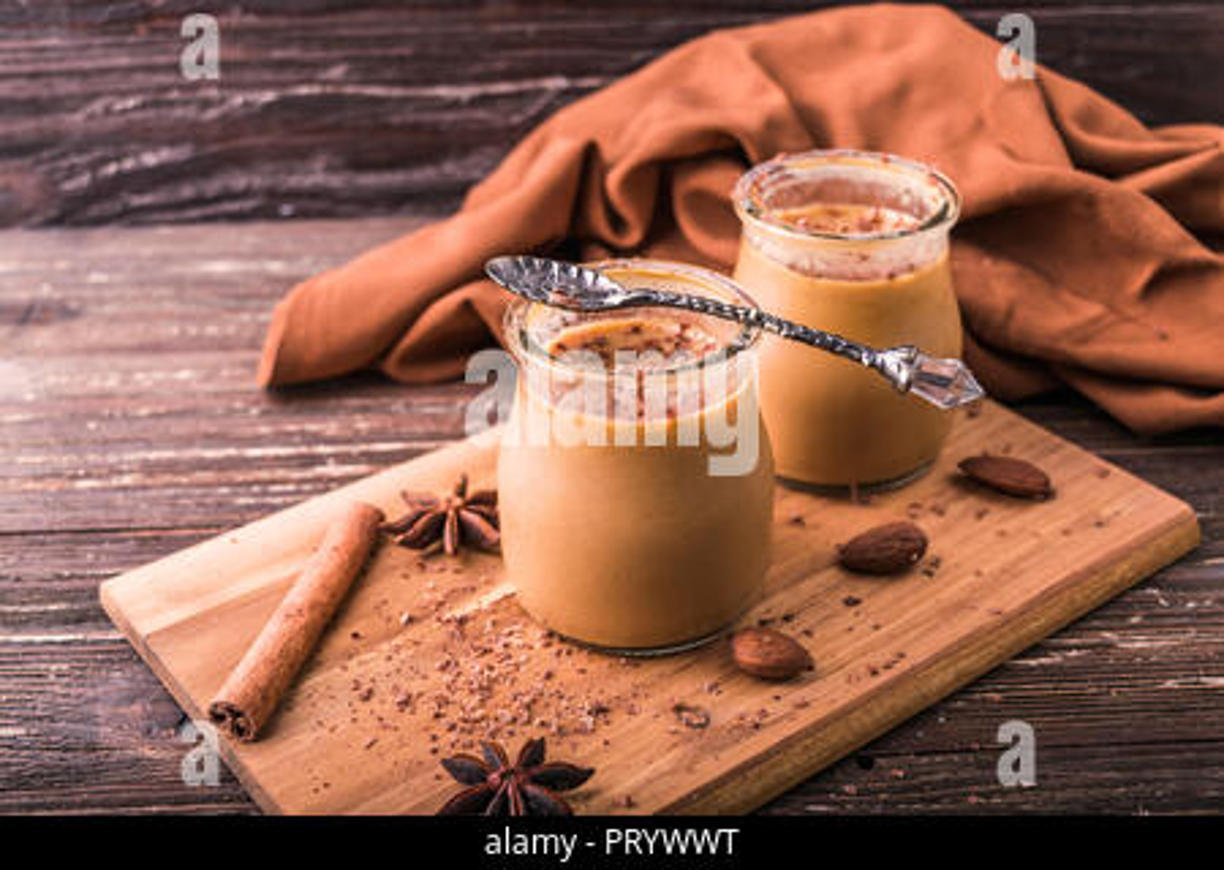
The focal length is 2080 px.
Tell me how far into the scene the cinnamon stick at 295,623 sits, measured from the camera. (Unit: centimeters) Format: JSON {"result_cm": 48.8}
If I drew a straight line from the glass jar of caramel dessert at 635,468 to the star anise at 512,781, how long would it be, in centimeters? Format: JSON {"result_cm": 7.4}
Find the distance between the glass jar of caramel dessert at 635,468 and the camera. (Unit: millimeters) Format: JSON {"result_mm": 466}
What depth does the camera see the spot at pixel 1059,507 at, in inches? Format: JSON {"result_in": 21.5}
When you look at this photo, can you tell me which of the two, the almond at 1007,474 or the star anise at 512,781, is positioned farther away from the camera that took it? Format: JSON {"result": "almond"}
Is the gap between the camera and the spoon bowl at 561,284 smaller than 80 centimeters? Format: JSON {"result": true}
